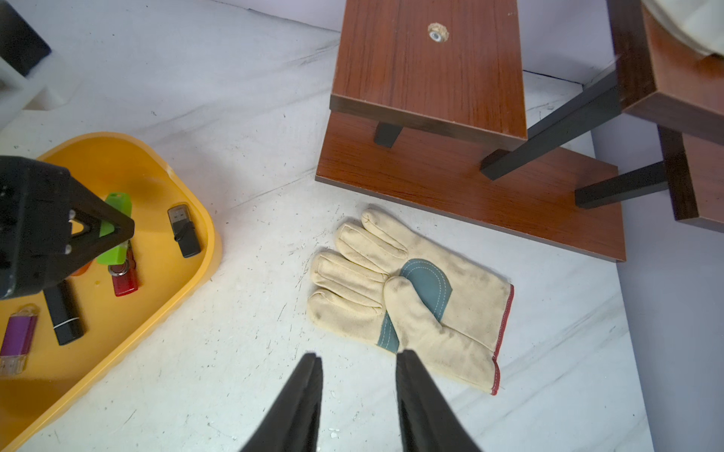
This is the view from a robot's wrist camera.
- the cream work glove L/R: right
